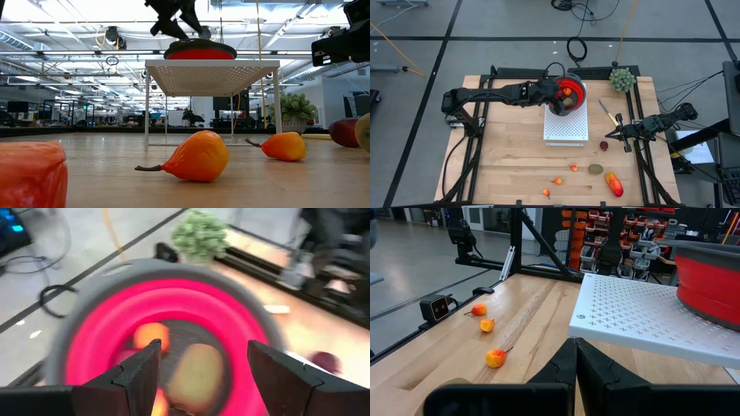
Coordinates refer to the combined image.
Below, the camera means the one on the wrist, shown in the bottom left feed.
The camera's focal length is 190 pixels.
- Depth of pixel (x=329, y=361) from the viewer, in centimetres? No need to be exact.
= 36
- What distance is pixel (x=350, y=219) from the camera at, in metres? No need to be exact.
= 0.37
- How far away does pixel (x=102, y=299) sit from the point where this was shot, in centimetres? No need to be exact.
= 19
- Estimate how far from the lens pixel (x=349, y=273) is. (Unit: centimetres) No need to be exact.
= 28
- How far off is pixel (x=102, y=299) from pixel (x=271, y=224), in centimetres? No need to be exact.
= 267
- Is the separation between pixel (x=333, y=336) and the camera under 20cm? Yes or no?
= No
